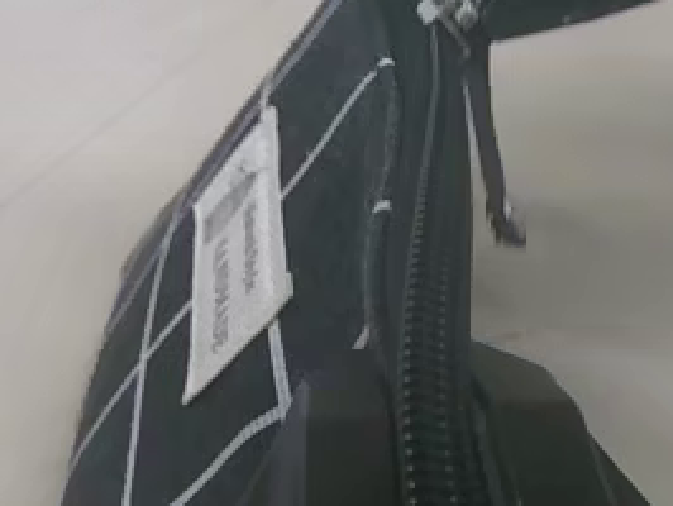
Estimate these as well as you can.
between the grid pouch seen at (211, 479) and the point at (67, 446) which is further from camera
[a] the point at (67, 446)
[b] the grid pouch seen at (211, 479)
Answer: [a]
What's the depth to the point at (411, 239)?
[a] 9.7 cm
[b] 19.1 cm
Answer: [a]
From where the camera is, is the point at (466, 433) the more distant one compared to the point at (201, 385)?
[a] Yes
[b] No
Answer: [b]
